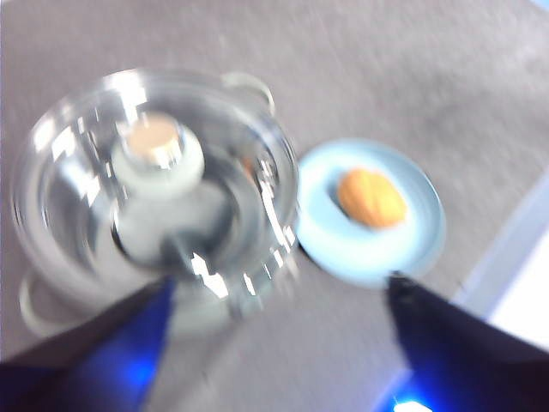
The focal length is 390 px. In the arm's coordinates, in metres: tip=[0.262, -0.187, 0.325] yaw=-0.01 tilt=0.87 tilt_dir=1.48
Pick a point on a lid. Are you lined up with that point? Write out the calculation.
Lid: pixel (153, 175)
Spot straight below the gripper: (253, 378)
Gap right in the image ≈ -0.088 m
Gap up in the image ≈ 0.131 m
Image right, in the arm's axes = (cos(yaw), sin(yaw)) = (cos(-0.01), sin(-0.01)) = (1.000, -0.010)
Image up, in the arm's axes = (-sin(yaw), cos(yaw)) = (0.010, 1.000)
Move = gap right × image right + gap up × image up = -0.088 × (1.000, -0.010) + 0.131 × (0.010, 1.000) = (-0.087, 0.132) m
Target = tip + move = (0.262, -0.187) + (-0.087, 0.132) = (0.175, -0.055) m
Length of the move = √((-0.087)² + 0.132²) = 0.158 m
Lined up (within 0.02 m)? 0.158 ≥ 0.02, so no
